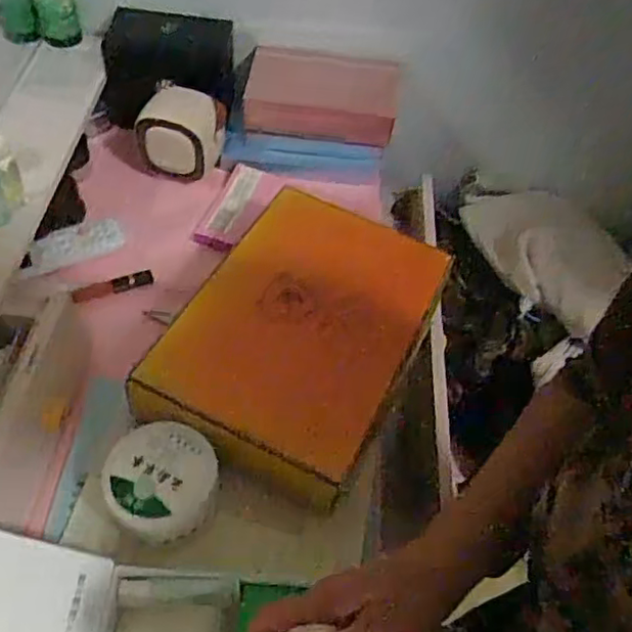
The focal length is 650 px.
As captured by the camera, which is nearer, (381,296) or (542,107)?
(381,296)

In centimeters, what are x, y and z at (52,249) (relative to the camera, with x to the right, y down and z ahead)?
(-29.1, -7.4, 71.6)

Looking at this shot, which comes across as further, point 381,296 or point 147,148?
point 147,148

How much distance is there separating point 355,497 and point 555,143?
2.015 ft

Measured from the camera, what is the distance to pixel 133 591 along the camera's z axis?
0.492 m

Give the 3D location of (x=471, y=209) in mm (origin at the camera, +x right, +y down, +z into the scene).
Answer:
(230, -157, 954)

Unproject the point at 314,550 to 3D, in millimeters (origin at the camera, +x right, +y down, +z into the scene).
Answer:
(-1, 190, 526)

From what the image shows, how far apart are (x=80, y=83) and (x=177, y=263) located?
0.262 m

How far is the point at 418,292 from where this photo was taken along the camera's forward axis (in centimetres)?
65.4

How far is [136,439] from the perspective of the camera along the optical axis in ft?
1.803

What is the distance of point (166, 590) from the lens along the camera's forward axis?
1.631 feet

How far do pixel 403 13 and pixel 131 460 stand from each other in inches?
27.35

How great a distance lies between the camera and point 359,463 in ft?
1.825

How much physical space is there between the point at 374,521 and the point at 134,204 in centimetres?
47.7

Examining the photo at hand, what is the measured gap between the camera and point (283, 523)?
0.535 m

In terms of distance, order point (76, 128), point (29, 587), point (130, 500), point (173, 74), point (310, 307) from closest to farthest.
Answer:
point (29, 587) < point (130, 500) < point (310, 307) < point (76, 128) < point (173, 74)

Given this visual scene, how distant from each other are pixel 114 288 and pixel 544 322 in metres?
0.538

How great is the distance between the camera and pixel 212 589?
1.649 feet

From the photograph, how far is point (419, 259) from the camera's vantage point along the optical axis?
0.674m

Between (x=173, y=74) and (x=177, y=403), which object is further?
(x=173, y=74)

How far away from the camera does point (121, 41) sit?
0.791 metres

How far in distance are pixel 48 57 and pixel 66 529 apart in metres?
0.574

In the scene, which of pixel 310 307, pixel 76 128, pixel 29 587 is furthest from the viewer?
pixel 76 128
